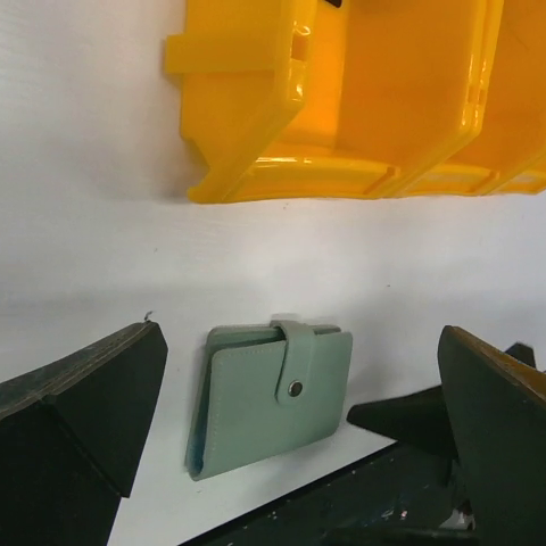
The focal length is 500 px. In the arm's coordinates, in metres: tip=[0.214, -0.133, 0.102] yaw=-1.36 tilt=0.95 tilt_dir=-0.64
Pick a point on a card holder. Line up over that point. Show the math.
Card holder: at (276, 366)
Spot straight below the gripper: (142, 266)
Error right in the picture: about 0.067 m
Error up in the picture: about -0.072 m
Picture right, in the arm's axes = (cos(yaw), sin(yaw)) = (cos(-1.36), sin(-1.36)) = (0.209, -0.978)
Picture up, in the arm's axes = (-sin(yaw), cos(yaw)) = (0.978, 0.209)
Move = error right * picture right + error up * picture up = 0.067 * (0.209, -0.978) + (-0.072) * (0.978, 0.209) = (-0.056, -0.081) m
Goal = tip + move = (0.214, -0.133) + (-0.056, -0.081) = (0.158, -0.214) m
Distance to move = sqrt((-0.056)^2 + (-0.081)^2) = 0.098 m
Lined up to begin with (within 0.02 m)? 0.098 >= 0.02, so no
